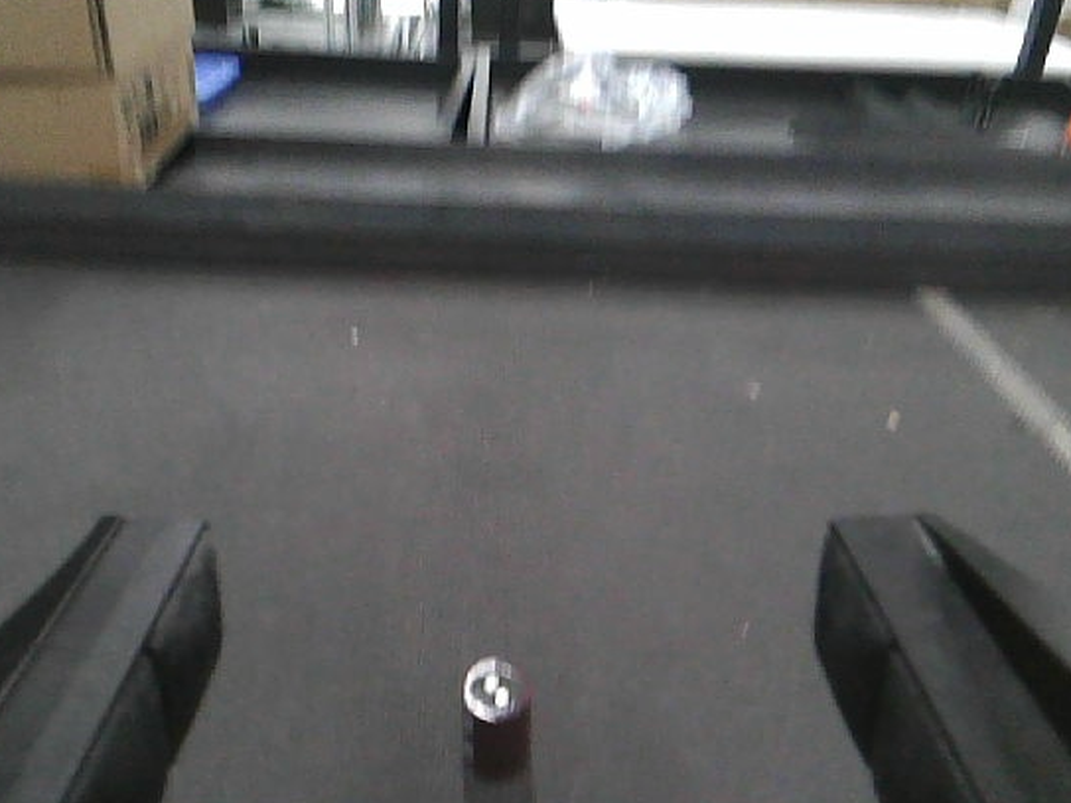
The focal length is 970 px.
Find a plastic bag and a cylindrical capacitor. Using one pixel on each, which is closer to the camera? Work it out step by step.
Plastic bag: pixel (582, 97), depth ≈ 153.9 cm
Cylindrical capacitor: pixel (496, 689), depth ≈ 42.5 cm
Depths: 42.5 < 153.9
Closer: cylindrical capacitor
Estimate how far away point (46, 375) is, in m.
0.70
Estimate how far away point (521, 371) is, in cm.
72.4
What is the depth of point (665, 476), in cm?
62.2
